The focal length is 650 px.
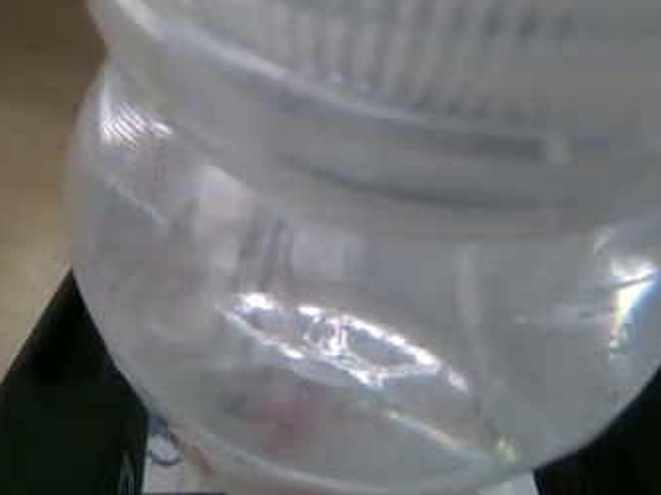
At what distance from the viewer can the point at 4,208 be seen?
413 millimetres

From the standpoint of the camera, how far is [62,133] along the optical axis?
440 millimetres

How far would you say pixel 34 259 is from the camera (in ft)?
1.267

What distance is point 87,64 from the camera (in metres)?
0.474
